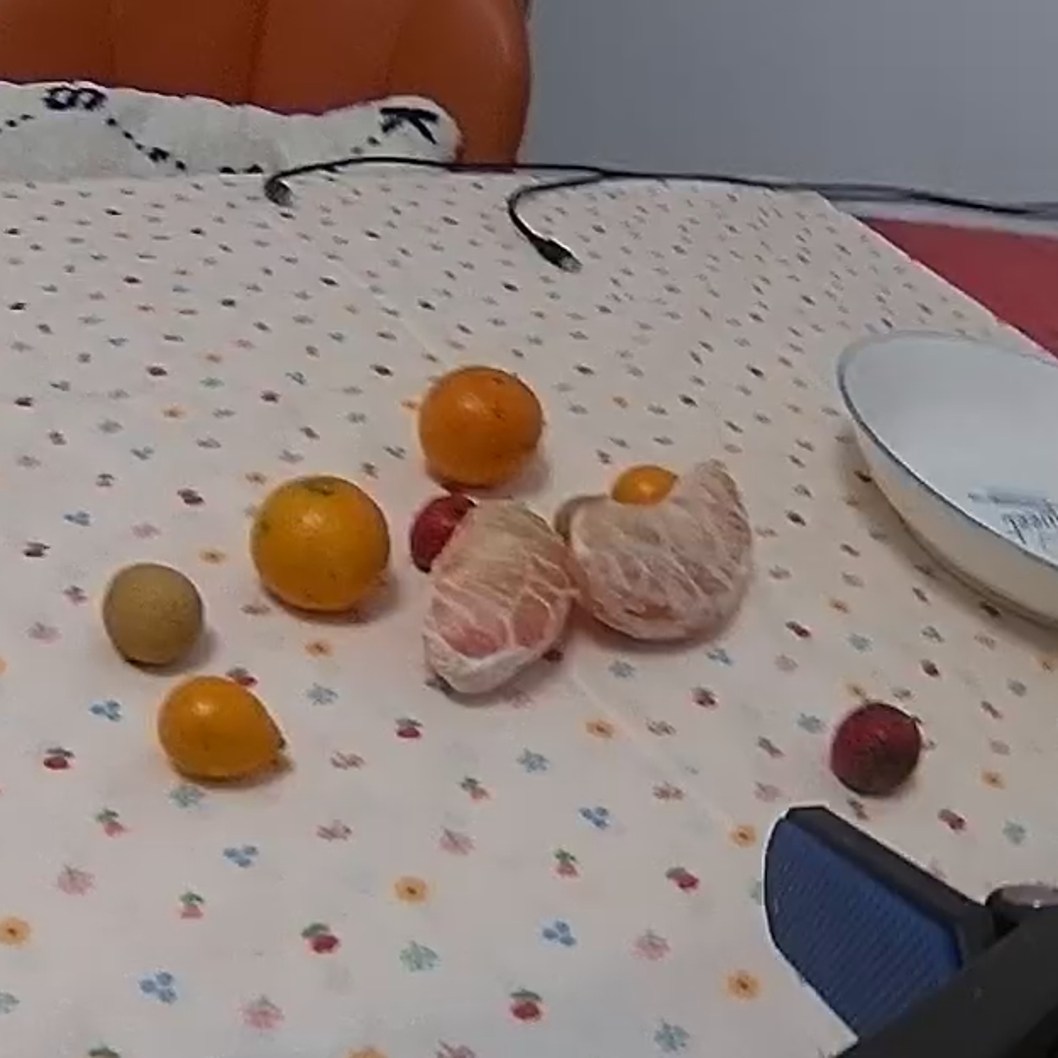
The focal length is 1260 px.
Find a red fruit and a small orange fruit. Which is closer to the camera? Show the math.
Red fruit: at (872, 752), depth: about 31.7 cm
Small orange fruit: at (476, 424), depth: about 41.2 cm
Comparison: 31.7 < 41.2
Closer to the camera: red fruit
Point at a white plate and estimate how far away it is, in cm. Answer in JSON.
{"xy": [1041, 484], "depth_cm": 48.8}
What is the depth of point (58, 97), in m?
0.954
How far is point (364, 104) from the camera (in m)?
1.063
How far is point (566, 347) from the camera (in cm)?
53.7
